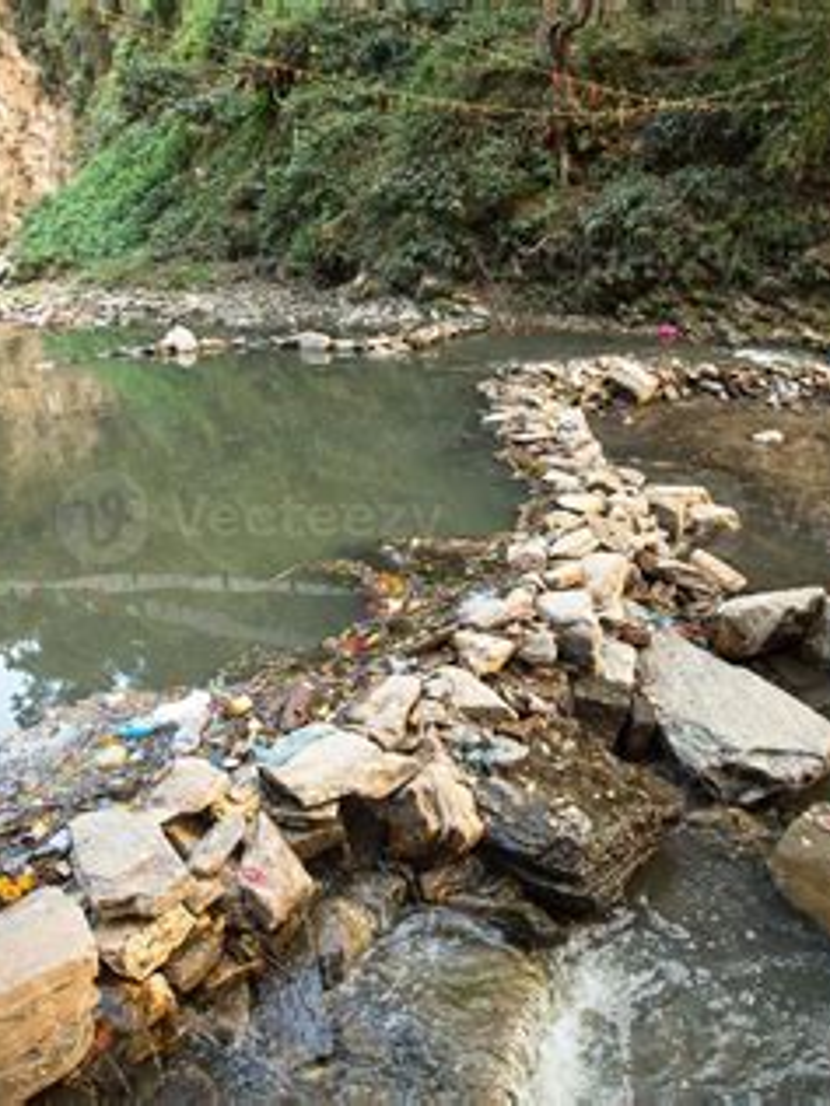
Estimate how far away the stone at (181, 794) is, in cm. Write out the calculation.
Edges: (211, 762), (161, 822)
Actual size ≈ 20.9 cm
Size in the image = sqrt((211 - 161)^2 + (822 - 762)^2) = 78 px
Focal length ≈ 970 px
Distance = focal length * actual size / size in the image = 970 * 20.9 / 78 = 259.9 cm
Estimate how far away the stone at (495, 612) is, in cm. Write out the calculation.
Edges: (455, 614), (533, 606)
Actual size ≈ 29.3 cm
Size in the image = sqrt((533 - 455)^2 + (614 - 606)^2) = 78 px
Distance = focal length * actual size / size in the image = 970 * 29.3 / 78 = 364.4 cm
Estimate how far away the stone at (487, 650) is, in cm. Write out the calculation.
Edges: (453, 646), (515, 646)
Actual size ≈ 22.2 cm
Size in the image = 515 - 453 = 62 px
Distance = focal length * actual size / size in the image = 970 * 22.2 / 62 = 347.3 cm
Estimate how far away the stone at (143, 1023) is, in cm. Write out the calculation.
Edges: (148, 976), (148, 1060)
Actual size ≈ 18.4 cm
Size in the image = 1060 - 976 = 84 px
Distance = focal length * actual size / size in the image = 970 * 18.4 / 84 = 212.5 cm
